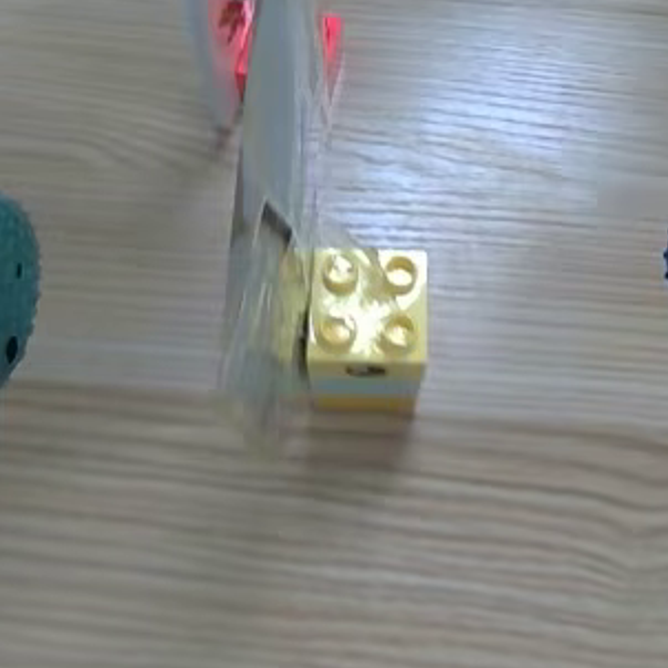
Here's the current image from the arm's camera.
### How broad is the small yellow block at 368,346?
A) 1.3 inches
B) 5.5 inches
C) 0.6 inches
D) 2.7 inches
A) 1.3 inches

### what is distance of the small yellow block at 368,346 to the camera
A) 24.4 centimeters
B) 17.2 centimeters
A) 24.4 centimeters

